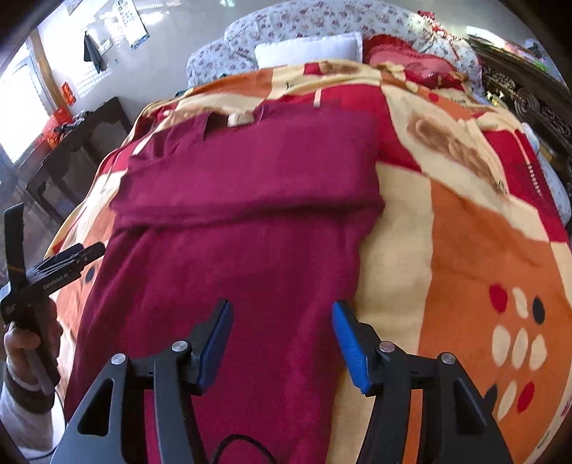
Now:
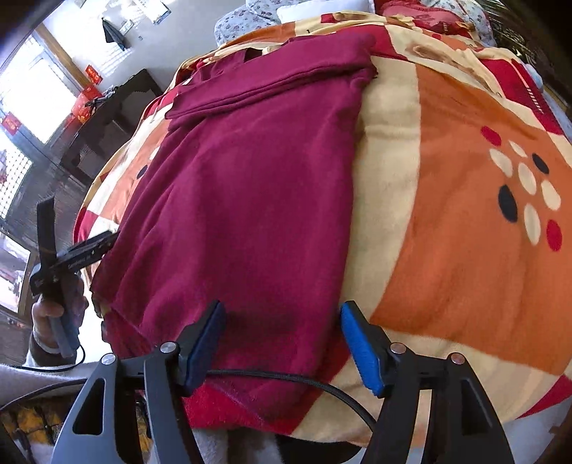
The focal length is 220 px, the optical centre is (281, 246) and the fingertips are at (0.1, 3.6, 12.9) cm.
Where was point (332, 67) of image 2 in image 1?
[324, 201]
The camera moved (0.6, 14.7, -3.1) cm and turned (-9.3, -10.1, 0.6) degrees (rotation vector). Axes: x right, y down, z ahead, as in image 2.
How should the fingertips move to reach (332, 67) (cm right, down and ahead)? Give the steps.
Same point in image 1: (324, 201)
Lens distortion: too large to triangulate
Estimated depth ≈ 19.1 cm
Right of the camera ≈ 6.0 cm
Down from the camera ≈ -21.3 cm
From the fingertips = (right, down, depth) − fingertips = (6.0, -21.3, 19.1) − (0.1, 3.6, 12.9) = (5.9, -24.9, 6.2) cm
Between the fingers? no
